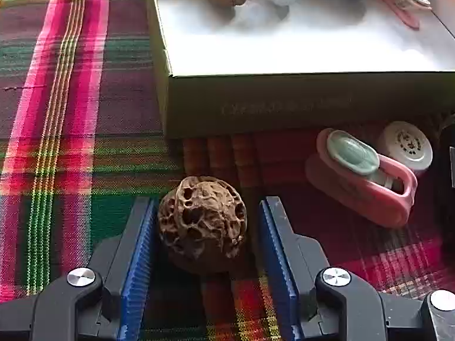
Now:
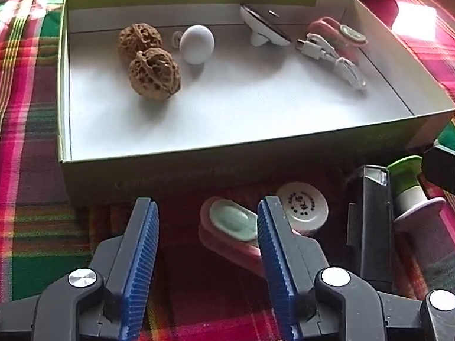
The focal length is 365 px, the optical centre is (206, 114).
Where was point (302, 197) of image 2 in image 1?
[409, 137]
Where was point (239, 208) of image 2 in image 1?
[355, 141]
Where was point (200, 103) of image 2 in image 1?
[291, 42]
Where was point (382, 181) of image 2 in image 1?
out of view
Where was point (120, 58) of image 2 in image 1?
out of view
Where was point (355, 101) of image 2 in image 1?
[434, 57]
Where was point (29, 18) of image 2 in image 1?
out of view
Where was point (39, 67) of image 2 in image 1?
out of view
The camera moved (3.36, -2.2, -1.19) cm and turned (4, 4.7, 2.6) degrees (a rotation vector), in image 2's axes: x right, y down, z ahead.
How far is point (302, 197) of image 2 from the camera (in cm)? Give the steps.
In image 1: (409, 137)
Lens distortion: too large to triangulate
Depth: about 16.1 cm
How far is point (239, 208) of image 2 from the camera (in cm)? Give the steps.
In image 1: (355, 141)
Lens distortion: too large to triangulate
Depth: about 14.8 cm
